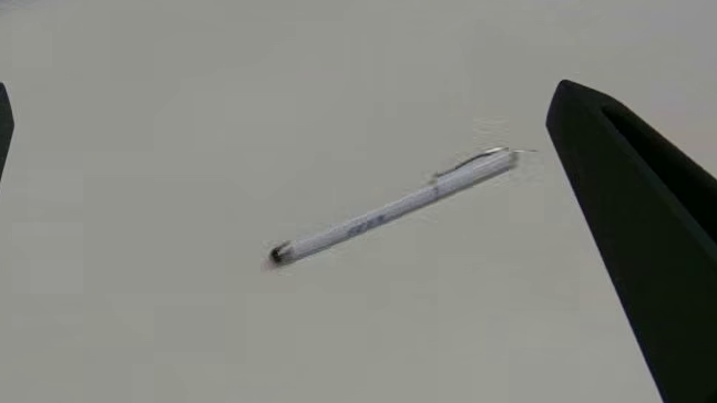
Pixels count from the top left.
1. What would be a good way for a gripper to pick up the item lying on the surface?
Grip it across the middle of its barrel.
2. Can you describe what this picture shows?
A white pen with a metal clip and a dark tip lies on a plain pale surface between two dark gripper fingers.
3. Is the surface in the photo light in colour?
Yes, it's pale grey.
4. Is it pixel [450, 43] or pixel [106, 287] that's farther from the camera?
pixel [450, 43]
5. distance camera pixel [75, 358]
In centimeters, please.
35.0 centimetres
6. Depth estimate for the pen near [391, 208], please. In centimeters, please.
38.8 centimetres
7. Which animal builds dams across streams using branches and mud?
Beavers build dams from branches and mud.
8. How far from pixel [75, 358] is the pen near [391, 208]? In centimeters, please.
18.0 centimetres
